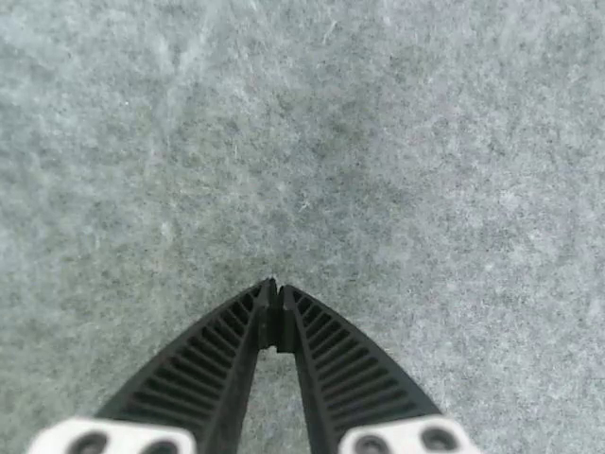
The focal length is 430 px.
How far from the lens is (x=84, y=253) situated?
0.128 m

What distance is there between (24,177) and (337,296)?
0.345ft

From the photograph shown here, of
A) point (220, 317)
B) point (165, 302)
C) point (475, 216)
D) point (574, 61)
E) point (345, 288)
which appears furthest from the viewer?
point (574, 61)

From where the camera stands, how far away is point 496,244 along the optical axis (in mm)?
176

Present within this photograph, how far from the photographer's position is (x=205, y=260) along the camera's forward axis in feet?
0.453

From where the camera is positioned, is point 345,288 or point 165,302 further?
point 345,288

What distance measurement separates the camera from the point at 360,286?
0.507 ft

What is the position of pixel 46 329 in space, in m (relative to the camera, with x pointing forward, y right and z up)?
(0.123, -0.072, -0.031)

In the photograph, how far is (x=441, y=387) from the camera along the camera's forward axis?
0.526ft

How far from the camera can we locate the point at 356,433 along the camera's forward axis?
73mm

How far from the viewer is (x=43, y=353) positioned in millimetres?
122

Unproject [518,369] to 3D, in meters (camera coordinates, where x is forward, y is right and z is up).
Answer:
(0.172, 0.088, -0.059)

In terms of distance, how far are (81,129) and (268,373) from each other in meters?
0.096

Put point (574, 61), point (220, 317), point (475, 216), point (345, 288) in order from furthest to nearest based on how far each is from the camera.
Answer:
point (574, 61) → point (475, 216) → point (345, 288) → point (220, 317)

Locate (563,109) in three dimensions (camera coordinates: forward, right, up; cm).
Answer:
(19.5, 12.0, 5.1)

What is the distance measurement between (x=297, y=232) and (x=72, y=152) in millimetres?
75

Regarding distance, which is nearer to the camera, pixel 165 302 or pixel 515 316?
pixel 165 302

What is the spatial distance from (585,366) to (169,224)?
0.180m

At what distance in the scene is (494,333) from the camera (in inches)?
6.71

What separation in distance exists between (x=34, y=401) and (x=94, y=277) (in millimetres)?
37

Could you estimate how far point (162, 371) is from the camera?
90mm

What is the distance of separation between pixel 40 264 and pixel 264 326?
0.068 meters

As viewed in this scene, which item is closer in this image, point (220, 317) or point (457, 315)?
point (220, 317)
